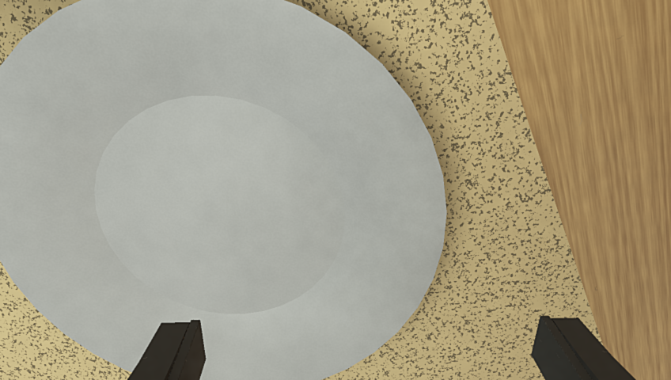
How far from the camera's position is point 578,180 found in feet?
0.650

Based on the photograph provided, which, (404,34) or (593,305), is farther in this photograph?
(593,305)

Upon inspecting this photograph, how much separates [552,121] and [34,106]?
0.201m

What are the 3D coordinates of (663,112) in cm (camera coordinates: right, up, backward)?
(13.1, 3.1, -18.4)

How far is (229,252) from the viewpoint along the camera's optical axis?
0.692 feet

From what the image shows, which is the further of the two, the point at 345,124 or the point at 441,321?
the point at 441,321

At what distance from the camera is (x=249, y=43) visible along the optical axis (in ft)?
0.531

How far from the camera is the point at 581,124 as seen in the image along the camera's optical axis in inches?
7.36

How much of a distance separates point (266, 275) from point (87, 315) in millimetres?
86

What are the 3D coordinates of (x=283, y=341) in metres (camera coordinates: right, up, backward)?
(-0.025, -0.075, -0.226)

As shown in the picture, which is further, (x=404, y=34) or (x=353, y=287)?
(x=353, y=287)

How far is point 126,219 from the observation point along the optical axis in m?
0.204

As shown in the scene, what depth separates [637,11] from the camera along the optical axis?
0.168 metres

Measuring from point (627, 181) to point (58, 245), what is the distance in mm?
249

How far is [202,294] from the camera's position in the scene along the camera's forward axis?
8.74 inches

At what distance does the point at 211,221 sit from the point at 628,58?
18.1 cm

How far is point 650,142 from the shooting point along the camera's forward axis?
190 mm

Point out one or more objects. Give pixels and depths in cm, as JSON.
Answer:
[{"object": "plate", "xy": [215, 184], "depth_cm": 19.6}]
